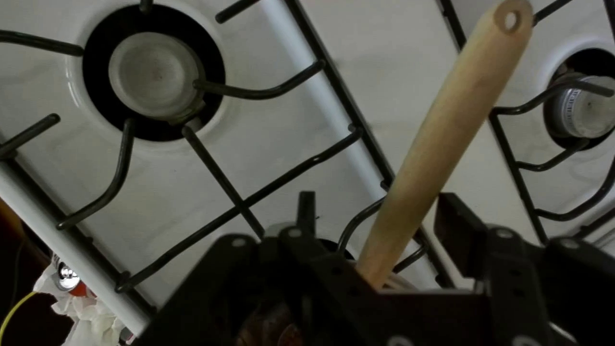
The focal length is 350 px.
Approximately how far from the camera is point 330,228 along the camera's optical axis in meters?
0.323

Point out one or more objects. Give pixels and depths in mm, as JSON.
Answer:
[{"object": "wooden utensil", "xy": [442, 140], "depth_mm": 140}]

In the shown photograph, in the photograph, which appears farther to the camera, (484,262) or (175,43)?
(175,43)

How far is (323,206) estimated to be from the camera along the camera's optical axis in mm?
317

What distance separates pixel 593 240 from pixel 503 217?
0.118 metres

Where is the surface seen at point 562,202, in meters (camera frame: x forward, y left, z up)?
(0.356, -0.255, -0.028)

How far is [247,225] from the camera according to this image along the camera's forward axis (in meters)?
0.303

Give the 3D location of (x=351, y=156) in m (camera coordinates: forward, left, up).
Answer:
(0.305, -0.036, 0.016)

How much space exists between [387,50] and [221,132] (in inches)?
5.80

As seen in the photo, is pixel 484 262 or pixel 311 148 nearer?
pixel 484 262

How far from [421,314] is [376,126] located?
0.709 ft

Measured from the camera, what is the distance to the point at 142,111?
0.839 ft

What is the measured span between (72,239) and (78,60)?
0.129 metres

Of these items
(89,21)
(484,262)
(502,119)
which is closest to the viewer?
(484,262)

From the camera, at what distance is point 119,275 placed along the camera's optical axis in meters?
0.274

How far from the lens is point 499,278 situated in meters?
0.092

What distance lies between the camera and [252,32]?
0.269m

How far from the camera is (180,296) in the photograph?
91 millimetres
